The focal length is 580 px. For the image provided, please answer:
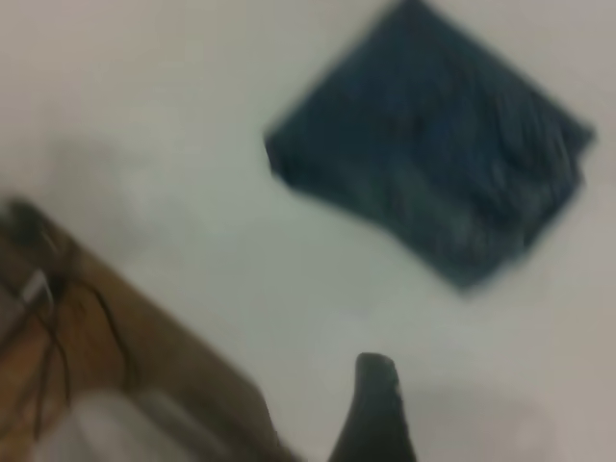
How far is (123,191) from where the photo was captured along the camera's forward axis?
59.7 cm

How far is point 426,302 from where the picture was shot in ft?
1.76

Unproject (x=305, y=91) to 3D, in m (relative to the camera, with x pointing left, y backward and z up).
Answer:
(-0.003, -0.592, 0.145)

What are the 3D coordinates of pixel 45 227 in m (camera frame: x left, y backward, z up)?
(0.263, -0.604, 0.008)

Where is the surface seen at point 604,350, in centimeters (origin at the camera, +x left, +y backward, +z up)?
(-26.1, -51.0, -9.9)

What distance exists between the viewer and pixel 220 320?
1.812ft

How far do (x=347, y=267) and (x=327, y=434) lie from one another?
151mm

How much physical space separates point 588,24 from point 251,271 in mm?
406

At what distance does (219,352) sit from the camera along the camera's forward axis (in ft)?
1.79

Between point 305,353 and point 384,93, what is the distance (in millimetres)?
256

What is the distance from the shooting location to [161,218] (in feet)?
1.92

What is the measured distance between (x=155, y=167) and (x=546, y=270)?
1.274 feet

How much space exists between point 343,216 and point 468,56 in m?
0.19

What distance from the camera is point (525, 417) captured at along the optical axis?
0.51 m

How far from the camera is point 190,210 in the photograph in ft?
1.91

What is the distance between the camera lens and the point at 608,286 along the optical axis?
52.1 cm

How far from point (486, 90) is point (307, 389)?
1.039 ft

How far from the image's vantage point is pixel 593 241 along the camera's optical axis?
0.53m
